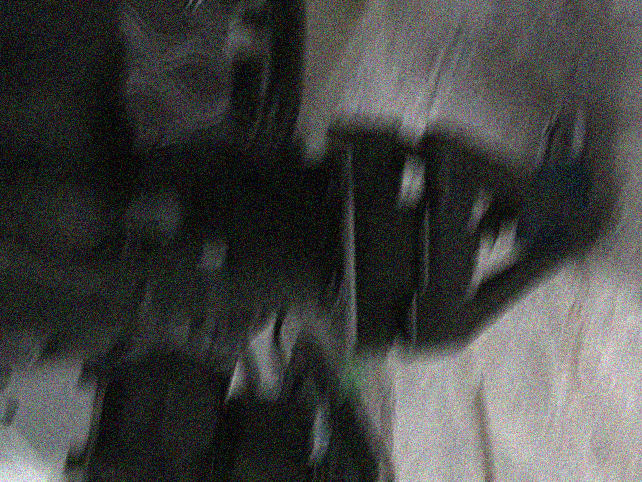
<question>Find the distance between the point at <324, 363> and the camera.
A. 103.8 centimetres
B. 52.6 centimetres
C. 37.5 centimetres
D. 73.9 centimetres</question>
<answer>B. 52.6 centimetres</answer>
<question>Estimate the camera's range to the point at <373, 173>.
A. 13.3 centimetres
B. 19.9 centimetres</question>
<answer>B. 19.9 centimetres</answer>
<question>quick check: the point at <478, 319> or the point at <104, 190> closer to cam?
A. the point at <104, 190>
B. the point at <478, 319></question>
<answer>A. the point at <104, 190></answer>
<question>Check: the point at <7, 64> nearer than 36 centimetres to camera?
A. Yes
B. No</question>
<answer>A. Yes</answer>
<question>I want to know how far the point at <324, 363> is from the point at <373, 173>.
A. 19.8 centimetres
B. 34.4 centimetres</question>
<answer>B. 34.4 centimetres</answer>
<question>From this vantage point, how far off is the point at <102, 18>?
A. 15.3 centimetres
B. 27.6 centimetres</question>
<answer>A. 15.3 centimetres</answer>
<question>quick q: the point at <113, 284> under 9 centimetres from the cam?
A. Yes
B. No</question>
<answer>B. No</answer>
